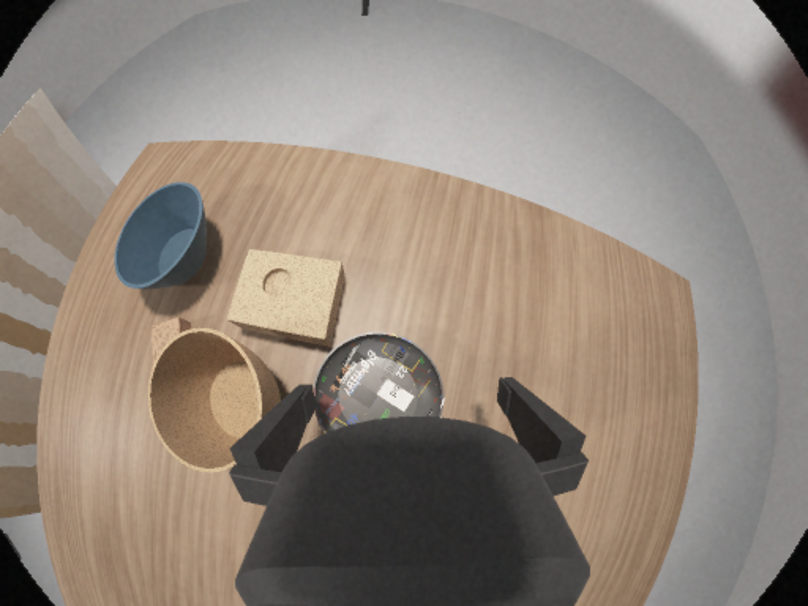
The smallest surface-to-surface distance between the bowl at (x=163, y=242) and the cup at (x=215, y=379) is 0.062 metres.
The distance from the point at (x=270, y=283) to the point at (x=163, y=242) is 0.150 metres.
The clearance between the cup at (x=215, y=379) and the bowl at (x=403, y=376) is 0.022 metres.
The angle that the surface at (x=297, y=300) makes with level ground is 0 deg.
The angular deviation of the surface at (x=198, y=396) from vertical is 15 deg.
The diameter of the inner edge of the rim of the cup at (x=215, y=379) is 0.078 metres.
